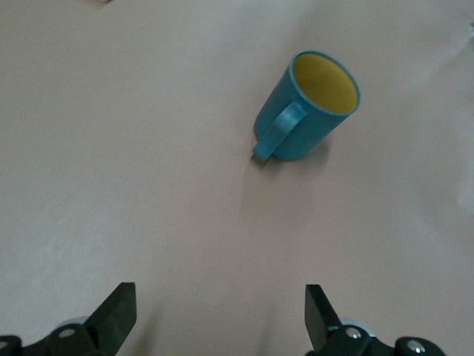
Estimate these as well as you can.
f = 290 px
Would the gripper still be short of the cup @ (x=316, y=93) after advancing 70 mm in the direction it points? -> yep
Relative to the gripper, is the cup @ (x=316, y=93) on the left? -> nope
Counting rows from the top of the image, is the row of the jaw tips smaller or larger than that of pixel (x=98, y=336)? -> smaller
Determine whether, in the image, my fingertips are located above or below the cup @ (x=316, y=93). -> below
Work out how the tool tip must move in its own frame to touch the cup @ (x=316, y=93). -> 93 mm right / 144 mm up / 159 mm forward
